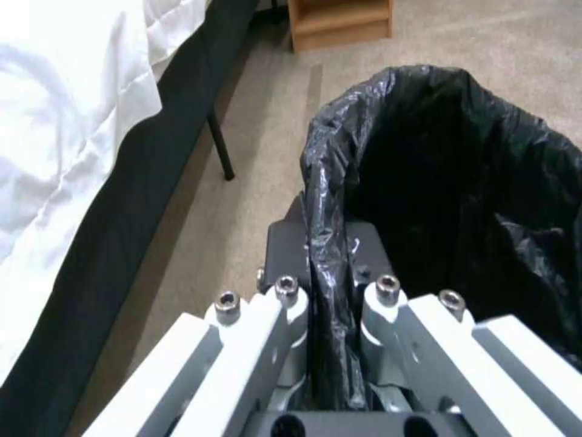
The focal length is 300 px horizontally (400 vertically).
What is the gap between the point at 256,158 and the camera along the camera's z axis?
86.6 centimetres

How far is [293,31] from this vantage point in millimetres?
1210

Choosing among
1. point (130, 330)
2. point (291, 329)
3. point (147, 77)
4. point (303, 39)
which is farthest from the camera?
point (303, 39)

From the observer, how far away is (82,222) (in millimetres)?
318

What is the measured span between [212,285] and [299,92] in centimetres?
63.2

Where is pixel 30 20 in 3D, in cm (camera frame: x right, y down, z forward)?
(-20.4, -11.3, 23.0)

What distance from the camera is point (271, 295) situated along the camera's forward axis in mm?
92

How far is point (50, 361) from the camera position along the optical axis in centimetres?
28.0

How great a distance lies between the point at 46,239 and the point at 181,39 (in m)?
0.323

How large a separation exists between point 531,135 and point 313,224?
16.4 centimetres

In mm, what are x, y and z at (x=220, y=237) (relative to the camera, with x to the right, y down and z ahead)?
(-166, 40, 708)

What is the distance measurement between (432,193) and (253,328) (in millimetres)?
160

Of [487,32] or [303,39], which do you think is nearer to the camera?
[487,32]

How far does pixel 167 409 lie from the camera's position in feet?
0.214

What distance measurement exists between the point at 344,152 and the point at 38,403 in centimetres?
32.9

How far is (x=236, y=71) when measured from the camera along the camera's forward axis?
1.250 metres

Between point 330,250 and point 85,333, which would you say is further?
point 85,333

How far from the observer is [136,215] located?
40.8 centimetres

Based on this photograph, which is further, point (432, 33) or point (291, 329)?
point (432, 33)

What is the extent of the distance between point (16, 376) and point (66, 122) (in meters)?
0.169

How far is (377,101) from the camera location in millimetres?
133

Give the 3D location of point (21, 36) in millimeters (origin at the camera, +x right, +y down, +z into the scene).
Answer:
(-206, -102, 225)

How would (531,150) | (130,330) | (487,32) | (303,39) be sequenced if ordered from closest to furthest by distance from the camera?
1. (531,150)
2. (130,330)
3. (487,32)
4. (303,39)
